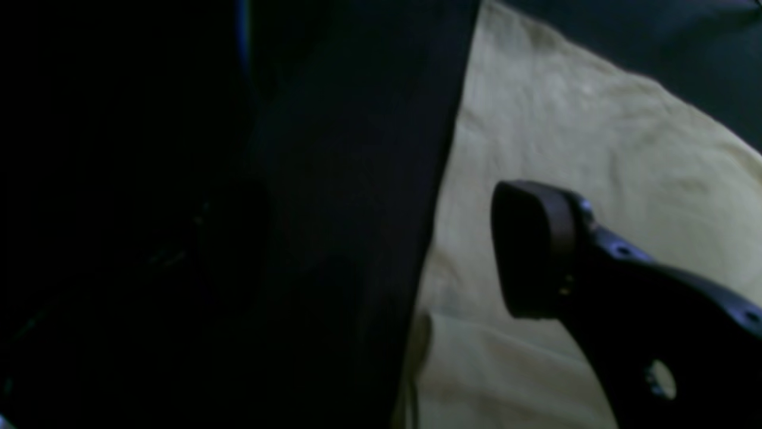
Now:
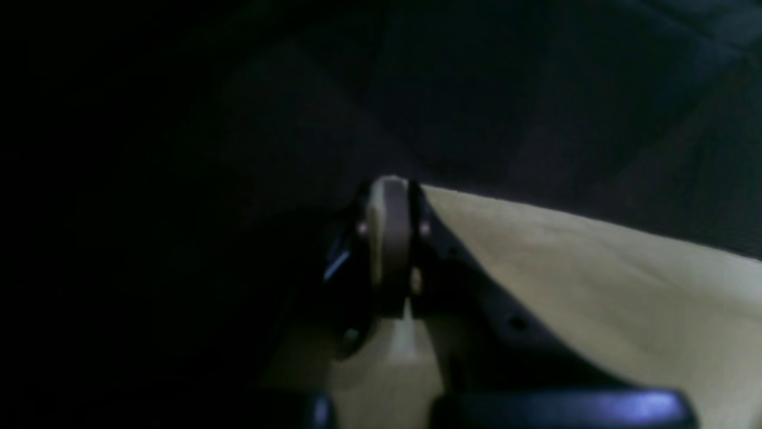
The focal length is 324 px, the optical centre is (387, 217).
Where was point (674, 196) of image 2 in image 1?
[684, 85]
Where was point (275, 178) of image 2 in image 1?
[385, 25]
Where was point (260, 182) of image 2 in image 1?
[375, 25]
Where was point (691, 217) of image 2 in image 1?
[699, 102]
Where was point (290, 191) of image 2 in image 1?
[395, 34]
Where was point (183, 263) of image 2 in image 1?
[320, 68]
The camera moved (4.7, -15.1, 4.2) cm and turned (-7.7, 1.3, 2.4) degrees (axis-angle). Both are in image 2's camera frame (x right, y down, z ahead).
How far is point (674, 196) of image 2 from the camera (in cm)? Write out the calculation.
Same point in image 1: (684, 85)
Lens distortion: small
Corrected for the turn = (684, 85) rotated by (7.7, -1.3, -2.4) degrees = (684, 21)
Disparity in y = 21 − 196 = -175 px
Pixels from centre = 21 − 217 = -196 px
Depth = (focal length × move down − pixels from centre × move ahead) / disparity = (324 × (-15.1) − (-196) × 4.2) / (-175) = (-4892.4 − (-823.2)) / (-175) = -4069.2 / (-175) = 23.3 cm
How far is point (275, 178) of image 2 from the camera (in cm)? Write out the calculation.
Same point in image 1: (385, 25)
Lens distortion: small
Corrected for the turn = (385, 25) rotated by (7.7, -1.3, -2.4) degrees = (367, -39)
Disparity in y = -39 − 178 = -217 px
Pixels from centre = -39 − 217 = -256 px
Depth = (focal length × move down − pixels from centre × move ahead) / disparity = (324 × (-15.1) − (-256) × 4.2) / (-217) = (-4892.4 − (-1075.2)) / (-217) = -3817.2 / (-217) = 17.6 cm
